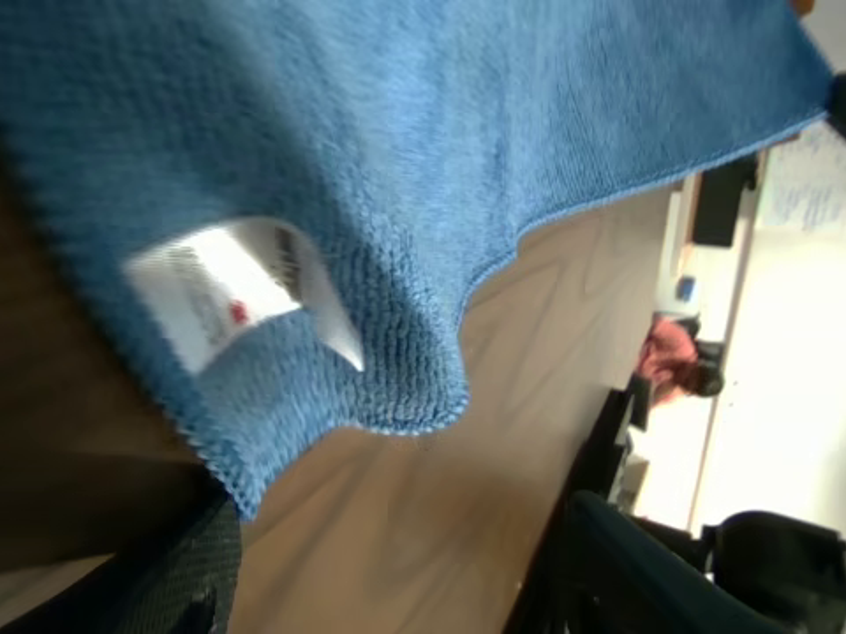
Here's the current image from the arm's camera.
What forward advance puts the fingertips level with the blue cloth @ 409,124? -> 6.1 cm.
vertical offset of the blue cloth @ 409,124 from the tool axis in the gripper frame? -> Up: 5.5 cm.
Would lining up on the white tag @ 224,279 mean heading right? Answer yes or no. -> No.
